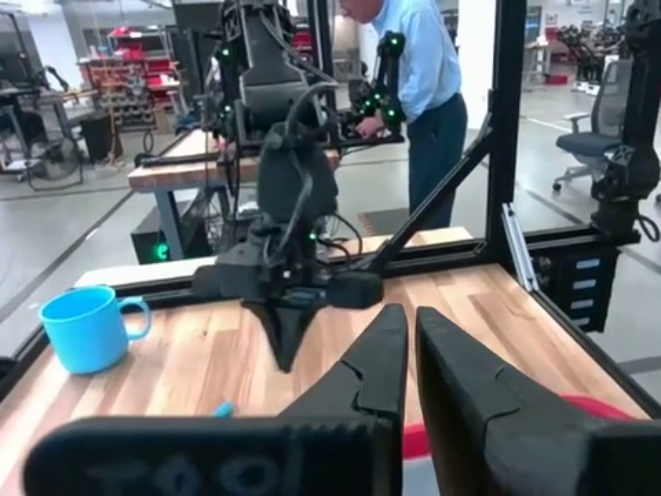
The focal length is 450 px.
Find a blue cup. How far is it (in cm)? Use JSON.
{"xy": [79, 316], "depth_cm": 54.6}
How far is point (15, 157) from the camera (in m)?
4.956
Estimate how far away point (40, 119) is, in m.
4.859
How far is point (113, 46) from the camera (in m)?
4.752
